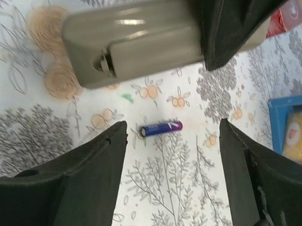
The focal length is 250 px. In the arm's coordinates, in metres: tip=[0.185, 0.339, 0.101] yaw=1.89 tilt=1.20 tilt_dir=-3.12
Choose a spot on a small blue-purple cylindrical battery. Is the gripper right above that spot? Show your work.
Small blue-purple cylindrical battery: pixel (161, 127)
Spot straight below the gripper: (114, 134)
Error right in the picture: about 0.043 m
Error up in the picture: about 0.009 m
Picture right, in the arm's axes = (cos(yaw), sin(yaw)) = (cos(1.89), sin(1.89)) = (-0.314, 0.949)
Picture up, in the arm's axes = (-sin(yaw), cos(yaw)) = (-0.949, -0.314)
Move = error right * picture right + error up * picture up = 0.043 * (-0.314, 0.949) + 0.009 * (-0.949, -0.314) = (-0.022, 0.038) m
Target = tip + move = (0.185, 0.339) + (-0.022, 0.038) = (0.163, 0.377) m
Length of the move = sqrt((-0.022)^2 + 0.038^2) = 0.044 m
Lined up (within 0.02 m)? 0.044 >= 0.02, so no
